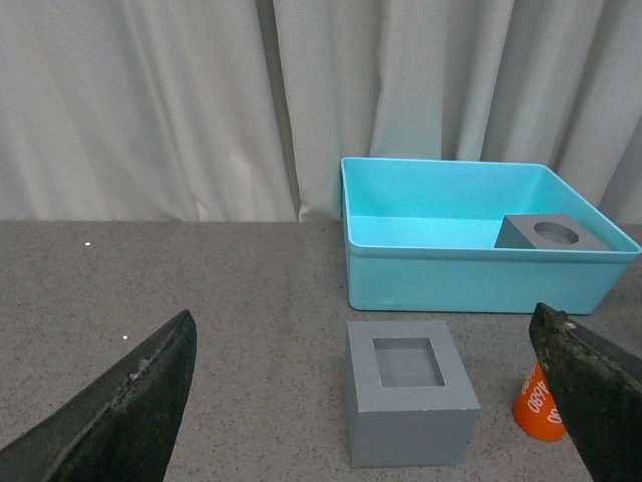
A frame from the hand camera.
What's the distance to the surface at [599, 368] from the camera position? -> 78 mm.
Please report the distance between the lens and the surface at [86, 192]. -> 616 mm.
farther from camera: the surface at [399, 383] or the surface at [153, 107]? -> The surface at [153, 107].
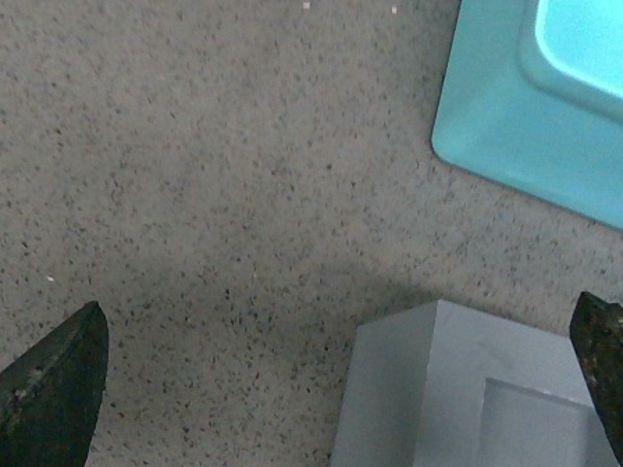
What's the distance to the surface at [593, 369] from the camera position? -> 100 mm.
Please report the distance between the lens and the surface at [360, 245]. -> 267 mm.
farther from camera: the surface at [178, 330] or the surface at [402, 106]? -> The surface at [402, 106].
